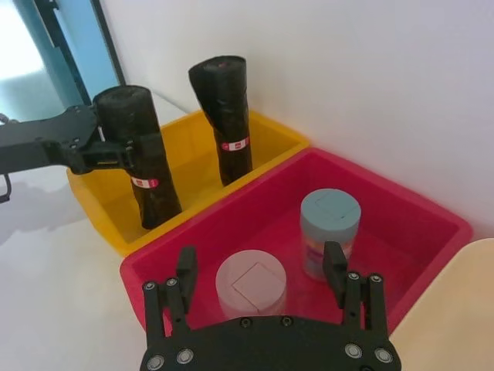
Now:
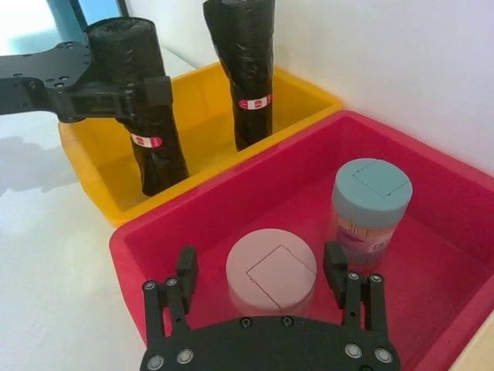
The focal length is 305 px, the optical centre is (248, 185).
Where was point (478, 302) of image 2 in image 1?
[410, 296]
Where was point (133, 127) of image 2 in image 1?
[133, 172]
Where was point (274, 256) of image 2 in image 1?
[253, 271]
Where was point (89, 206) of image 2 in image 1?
[93, 241]
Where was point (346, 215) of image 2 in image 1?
[311, 235]
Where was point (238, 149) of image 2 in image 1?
[224, 184]
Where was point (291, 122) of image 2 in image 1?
[268, 157]
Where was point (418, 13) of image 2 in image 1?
[357, 73]
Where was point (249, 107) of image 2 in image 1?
[230, 148]
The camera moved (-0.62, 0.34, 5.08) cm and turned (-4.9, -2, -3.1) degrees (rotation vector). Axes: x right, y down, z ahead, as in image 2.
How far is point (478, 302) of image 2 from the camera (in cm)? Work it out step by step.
Same point in image 1: (410, 296)
Lens distortion: small
Corrected for the turn = (410, 296) rotated by (4.9, 2, 3.1) degrees = (414, 278)
Parallax in x = 414 - 478 = -64 px
Pixels from centre = 414 - 248 = 166 px
Depth = (focal length * move right - pixels from centre * move ahead) / parallax = (305 * (-0.62) - 166 * 5.08) / (-64) = (-189.1 - 843.28) / (-64) = -1032.38 / (-64) = 16.1 cm
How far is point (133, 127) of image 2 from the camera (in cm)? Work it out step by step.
Same point in image 1: (133, 172)
Lens distortion: small
Corrected for the turn = (133, 172) rotated by (4.9, 2, 3.1) degrees = (146, 140)
Parallax in x = 146 - 133 = 13 px
Pixels from centre = 146 - 248 = -102 px
Depth = (focal length * move right - pixels from centre * move ahead) / parallax = (305 * (-0.62) - (-102) * 5.08) / 13 = (-189.1 - (-518.16)) / 13 = 329.06 / 13 = 25.3 cm
